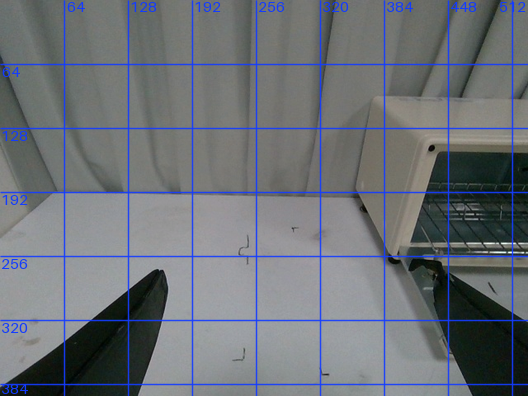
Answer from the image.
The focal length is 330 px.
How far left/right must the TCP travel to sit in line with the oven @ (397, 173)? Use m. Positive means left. -0.166
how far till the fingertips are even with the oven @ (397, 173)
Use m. 0.312
